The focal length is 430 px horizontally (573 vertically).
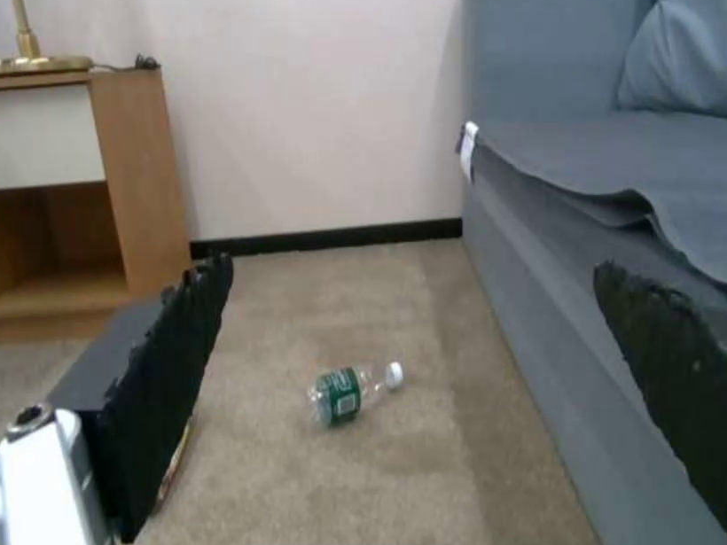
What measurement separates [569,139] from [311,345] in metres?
0.593

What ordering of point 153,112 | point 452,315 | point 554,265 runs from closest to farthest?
point 554,265
point 452,315
point 153,112

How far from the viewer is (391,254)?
1.312 metres

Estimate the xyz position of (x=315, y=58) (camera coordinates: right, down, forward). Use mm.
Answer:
(-140, -465, 1247)

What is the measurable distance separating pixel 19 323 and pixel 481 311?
1090 mm

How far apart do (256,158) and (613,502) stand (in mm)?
1142

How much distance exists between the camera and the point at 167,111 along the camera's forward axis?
120.2 centimetres

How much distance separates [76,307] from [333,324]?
603 millimetres

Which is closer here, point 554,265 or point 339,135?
point 554,265

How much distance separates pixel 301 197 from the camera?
1.349 m

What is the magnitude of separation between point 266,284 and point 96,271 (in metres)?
0.450

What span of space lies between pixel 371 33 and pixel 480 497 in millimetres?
989

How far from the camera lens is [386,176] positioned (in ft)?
4.373

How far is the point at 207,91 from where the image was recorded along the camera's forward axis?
50.15 inches

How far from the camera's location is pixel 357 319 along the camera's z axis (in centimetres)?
101.4

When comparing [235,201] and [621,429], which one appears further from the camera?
[235,201]

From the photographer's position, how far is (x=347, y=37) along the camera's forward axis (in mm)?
1230

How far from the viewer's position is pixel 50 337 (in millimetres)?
1037

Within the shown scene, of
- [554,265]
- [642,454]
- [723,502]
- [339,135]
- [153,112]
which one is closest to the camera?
[723,502]

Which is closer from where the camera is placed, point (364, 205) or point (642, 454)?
point (642, 454)

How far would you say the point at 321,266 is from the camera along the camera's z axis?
1.276 metres

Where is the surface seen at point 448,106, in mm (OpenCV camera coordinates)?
(251, -371, 1273)

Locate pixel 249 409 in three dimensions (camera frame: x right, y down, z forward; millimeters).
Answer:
(-205, 185, 781)
